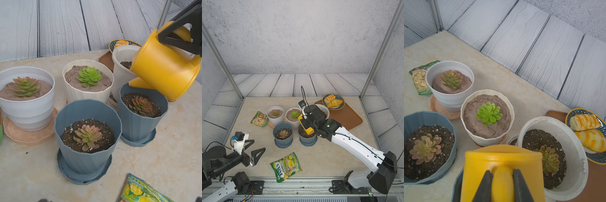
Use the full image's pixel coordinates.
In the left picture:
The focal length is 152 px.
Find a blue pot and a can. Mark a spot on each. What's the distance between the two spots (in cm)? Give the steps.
Blue pot: pixel (141, 125), depth: about 38.6 cm
Can: pixel (165, 71), depth: about 29.6 cm
Difference across the image: about 10.8 cm
Depth difference = 38.6 - 29.6 = 9.0 cm
Distance = sqrt(difference across the image^2 + depth difference^2) = sqrt(10.8^2 + 9.0^2) = 14.1 cm
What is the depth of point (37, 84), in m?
0.370
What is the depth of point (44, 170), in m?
0.358
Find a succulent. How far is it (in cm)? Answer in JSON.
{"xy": [141, 104], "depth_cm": 41.7}
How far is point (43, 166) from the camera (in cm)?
36.3
